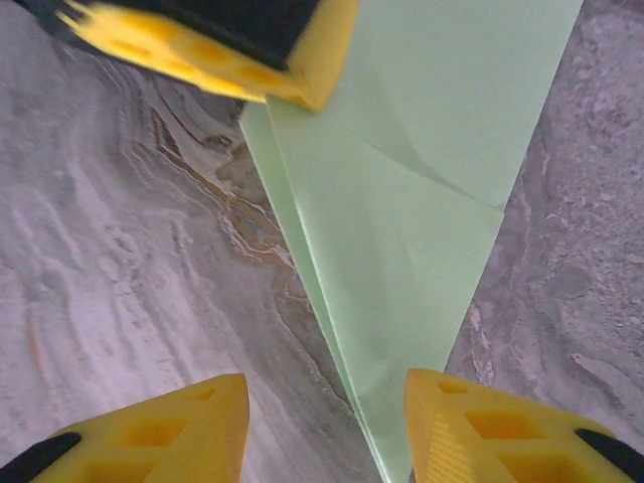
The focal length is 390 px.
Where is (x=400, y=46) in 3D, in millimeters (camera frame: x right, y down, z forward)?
(29, -73, 145)

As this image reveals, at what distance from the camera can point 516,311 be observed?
0.425 ft

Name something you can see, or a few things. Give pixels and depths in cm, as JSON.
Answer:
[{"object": "pale green paper", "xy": [403, 201], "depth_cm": 13.5}]

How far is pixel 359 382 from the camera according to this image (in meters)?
0.126

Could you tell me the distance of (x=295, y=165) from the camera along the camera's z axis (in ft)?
0.448

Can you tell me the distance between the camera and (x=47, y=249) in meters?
0.133

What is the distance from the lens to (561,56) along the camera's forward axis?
143mm

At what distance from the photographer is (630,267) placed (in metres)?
0.131

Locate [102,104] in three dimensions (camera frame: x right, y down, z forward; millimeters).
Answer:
(-80, -50, 140)

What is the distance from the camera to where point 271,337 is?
0.421 ft

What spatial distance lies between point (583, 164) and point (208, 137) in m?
0.132

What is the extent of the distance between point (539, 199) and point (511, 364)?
0.057m

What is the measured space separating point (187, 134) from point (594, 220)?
0.474 ft

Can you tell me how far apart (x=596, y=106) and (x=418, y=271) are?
0.089m

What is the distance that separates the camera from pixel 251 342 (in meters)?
0.128
